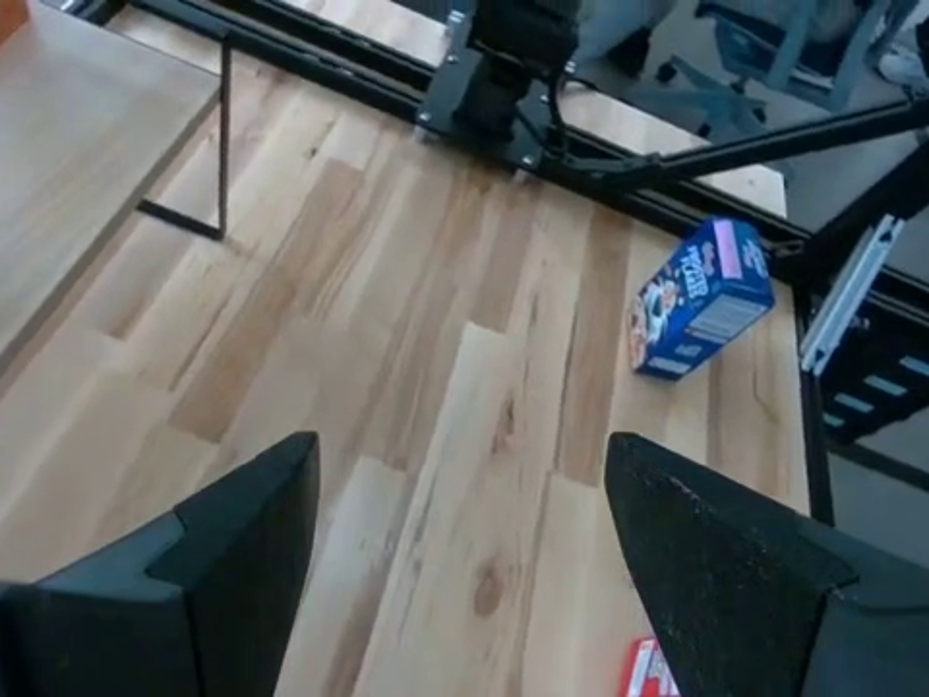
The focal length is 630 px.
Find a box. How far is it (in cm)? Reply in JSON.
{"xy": [705, 299], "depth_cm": 45.4}
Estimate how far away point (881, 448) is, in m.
1.330
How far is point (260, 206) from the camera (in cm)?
52.0
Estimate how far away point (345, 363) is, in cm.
46.7
